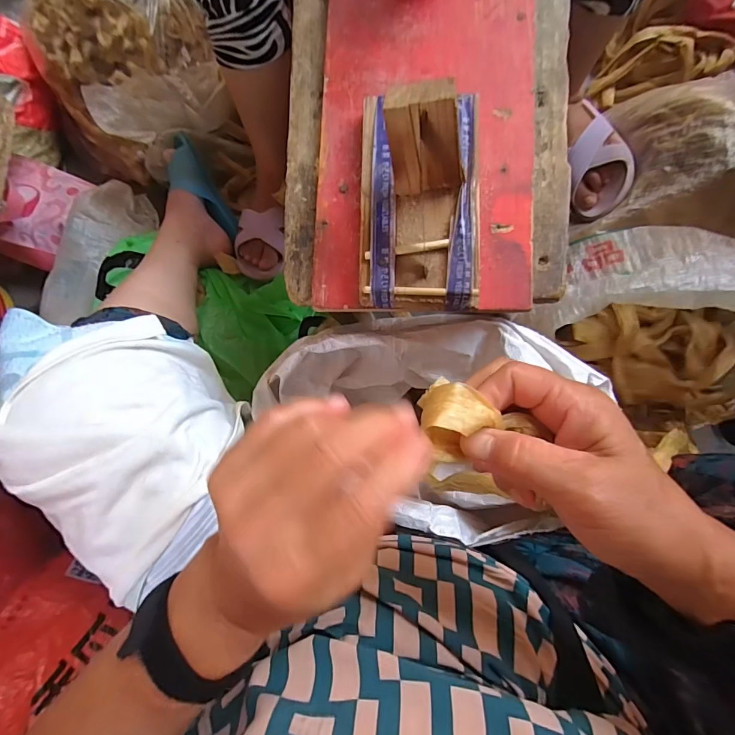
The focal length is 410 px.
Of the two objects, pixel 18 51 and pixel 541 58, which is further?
pixel 18 51

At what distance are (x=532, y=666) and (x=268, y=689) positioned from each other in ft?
0.568

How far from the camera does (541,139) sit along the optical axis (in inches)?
12.85

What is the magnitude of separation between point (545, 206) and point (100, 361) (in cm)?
41.4

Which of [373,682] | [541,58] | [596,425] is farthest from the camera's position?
[541,58]

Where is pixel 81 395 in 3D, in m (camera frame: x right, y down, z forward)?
(-0.249, 0.024, 0.360)

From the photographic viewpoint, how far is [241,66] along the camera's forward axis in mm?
535

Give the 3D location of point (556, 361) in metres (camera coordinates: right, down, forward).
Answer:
(0.191, -0.006, 0.417)

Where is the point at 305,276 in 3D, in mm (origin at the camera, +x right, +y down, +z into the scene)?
(-52, -76, 344)

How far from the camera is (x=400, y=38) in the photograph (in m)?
0.339

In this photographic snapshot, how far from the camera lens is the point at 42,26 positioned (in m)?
0.702

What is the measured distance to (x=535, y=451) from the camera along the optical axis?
0.188 metres

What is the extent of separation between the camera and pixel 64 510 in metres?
0.345

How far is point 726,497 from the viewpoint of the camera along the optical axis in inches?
14.17

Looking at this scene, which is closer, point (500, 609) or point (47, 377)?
point (500, 609)

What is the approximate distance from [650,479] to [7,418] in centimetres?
46.2

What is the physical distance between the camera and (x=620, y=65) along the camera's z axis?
0.716 m

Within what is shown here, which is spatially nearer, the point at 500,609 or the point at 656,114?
the point at 500,609

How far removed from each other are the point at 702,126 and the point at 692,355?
28.5 cm

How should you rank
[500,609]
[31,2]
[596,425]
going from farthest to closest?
[31,2], [500,609], [596,425]

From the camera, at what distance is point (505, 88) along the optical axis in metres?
0.323

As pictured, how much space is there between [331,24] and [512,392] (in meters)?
0.348

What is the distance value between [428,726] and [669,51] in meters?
0.985
